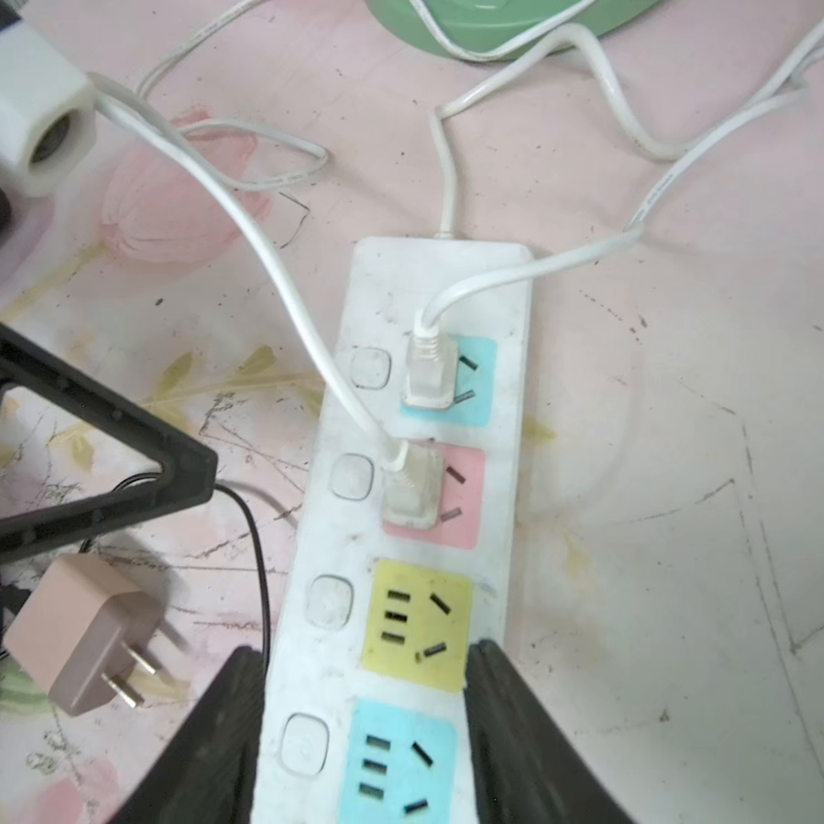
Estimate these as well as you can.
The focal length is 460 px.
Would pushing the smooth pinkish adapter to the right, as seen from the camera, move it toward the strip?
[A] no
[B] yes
B

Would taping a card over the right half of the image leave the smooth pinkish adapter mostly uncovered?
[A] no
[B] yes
B

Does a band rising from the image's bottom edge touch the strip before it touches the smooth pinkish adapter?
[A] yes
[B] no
B

